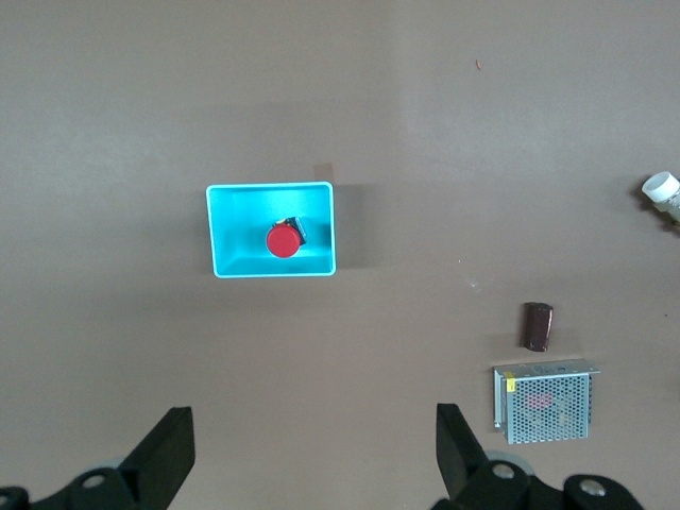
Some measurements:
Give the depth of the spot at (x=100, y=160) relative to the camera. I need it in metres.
0.530 metres.
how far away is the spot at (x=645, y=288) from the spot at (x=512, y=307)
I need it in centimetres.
17.9 centimetres.
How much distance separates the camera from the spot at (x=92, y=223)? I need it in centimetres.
54.7 centimetres.
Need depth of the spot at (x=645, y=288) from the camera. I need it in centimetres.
54.9 centimetres.
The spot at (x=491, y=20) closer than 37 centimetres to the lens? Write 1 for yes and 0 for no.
0
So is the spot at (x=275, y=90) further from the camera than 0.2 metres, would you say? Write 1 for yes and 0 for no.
1
